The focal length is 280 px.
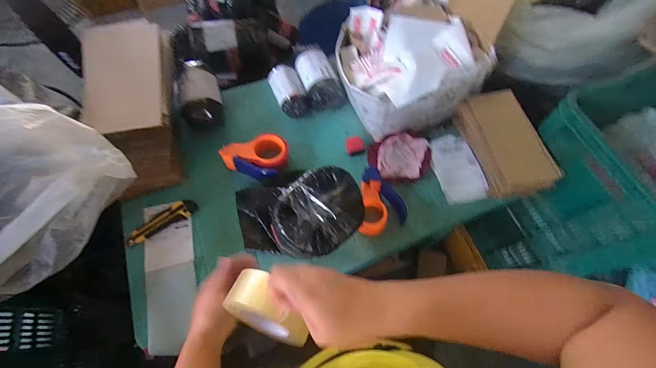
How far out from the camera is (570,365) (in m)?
0.220

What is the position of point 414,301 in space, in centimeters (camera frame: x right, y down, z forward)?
(8.0, 11.0, 26.2)

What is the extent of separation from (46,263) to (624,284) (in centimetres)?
137.1

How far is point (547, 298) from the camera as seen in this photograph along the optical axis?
250mm

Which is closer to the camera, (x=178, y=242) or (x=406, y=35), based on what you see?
(x=178, y=242)

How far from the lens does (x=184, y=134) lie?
0.747m

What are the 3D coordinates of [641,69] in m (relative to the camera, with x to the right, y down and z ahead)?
(0.727, -0.264, 0.651)

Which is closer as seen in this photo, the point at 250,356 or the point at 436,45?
the point at 436,45

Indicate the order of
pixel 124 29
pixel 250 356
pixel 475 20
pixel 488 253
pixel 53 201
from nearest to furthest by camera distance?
1. pixel 53 201
2. pixel 124 29
3. pixel 475 20
4. pixel 488 253
5. pixel 250 356

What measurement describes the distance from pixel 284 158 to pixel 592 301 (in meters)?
0.590

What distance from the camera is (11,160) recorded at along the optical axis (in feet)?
1.288

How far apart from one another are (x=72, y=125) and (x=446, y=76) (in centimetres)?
69.2

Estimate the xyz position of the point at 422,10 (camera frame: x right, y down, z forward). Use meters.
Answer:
(0.258, -0.476, 0.771)

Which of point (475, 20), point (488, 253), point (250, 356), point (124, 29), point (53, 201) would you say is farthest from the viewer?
point (250, 356)

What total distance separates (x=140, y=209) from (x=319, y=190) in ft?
1.636

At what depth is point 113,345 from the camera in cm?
65.3

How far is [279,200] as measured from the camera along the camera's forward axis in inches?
16.59

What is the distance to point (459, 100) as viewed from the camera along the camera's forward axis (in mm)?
712

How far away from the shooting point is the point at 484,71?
0.678m

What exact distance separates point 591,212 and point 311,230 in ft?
2.081

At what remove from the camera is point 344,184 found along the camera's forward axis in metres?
0.455

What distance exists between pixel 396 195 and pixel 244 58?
710mm

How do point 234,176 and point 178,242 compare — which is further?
point 234,176
